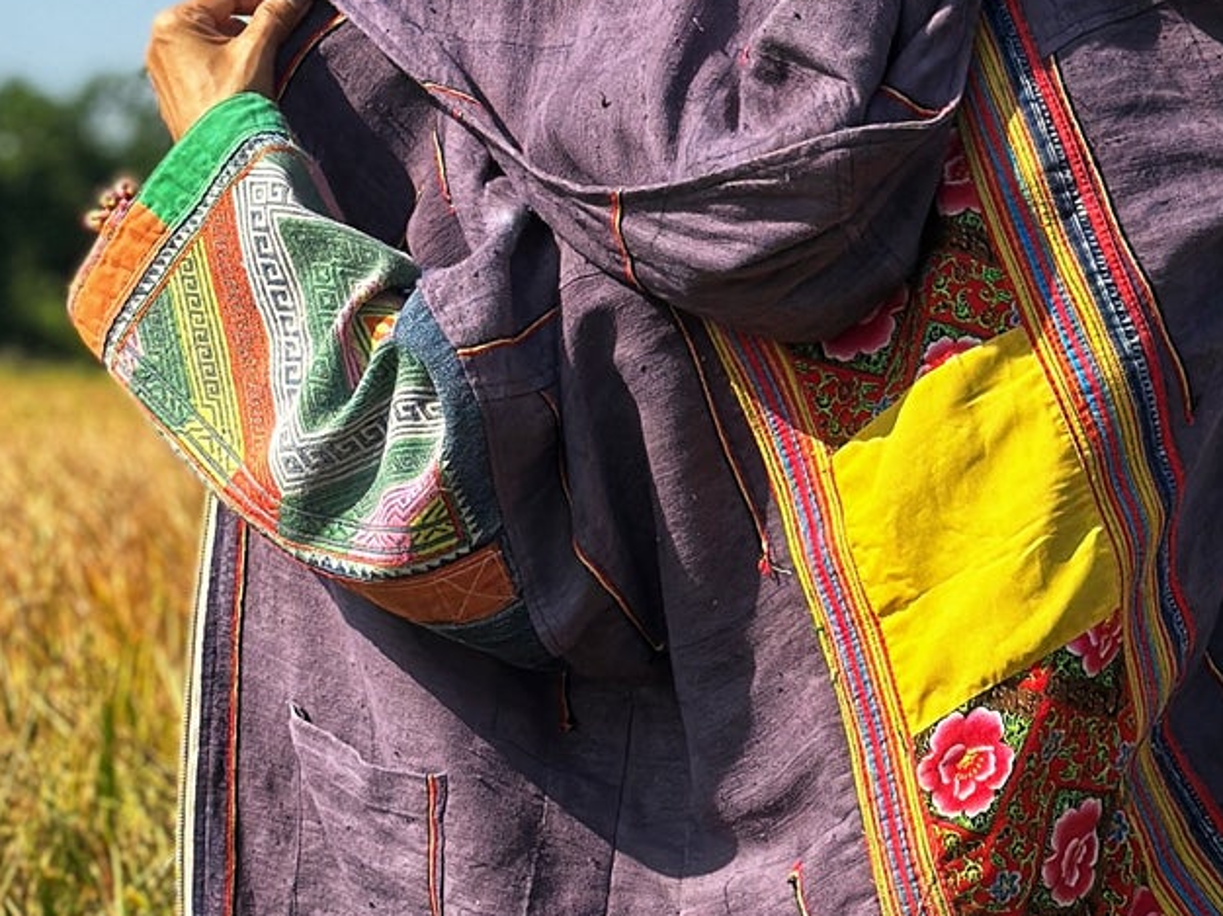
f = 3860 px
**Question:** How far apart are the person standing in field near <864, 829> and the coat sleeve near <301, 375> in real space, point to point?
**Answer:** 36cm

